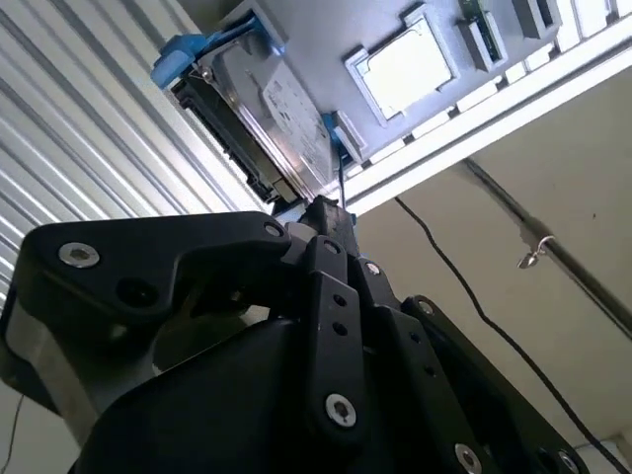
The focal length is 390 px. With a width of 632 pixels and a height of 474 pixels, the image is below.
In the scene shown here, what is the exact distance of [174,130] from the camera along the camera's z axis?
1.017ft

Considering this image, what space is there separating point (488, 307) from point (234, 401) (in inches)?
61.22

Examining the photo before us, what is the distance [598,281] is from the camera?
1.285 ft

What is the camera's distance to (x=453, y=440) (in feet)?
0.213

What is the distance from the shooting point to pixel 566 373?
159.8cm

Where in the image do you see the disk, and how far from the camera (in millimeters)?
[273, 109], 189 millimeters

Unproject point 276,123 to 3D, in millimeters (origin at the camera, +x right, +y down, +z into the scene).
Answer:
(-19, -55, 184)

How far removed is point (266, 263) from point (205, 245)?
0.020 m

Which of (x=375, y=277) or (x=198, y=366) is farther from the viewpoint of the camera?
(x=375, y=277)

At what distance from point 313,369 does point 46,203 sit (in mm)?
368

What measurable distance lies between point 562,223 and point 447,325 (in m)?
1.404

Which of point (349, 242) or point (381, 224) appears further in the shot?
point (381, 224)

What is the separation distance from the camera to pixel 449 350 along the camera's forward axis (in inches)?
3.89

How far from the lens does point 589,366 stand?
1.575m

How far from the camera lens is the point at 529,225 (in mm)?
490

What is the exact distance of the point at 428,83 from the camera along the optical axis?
27.3cm

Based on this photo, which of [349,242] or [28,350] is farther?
[349,242]

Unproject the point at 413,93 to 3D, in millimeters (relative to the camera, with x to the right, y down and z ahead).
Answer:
(69, -105, 277)
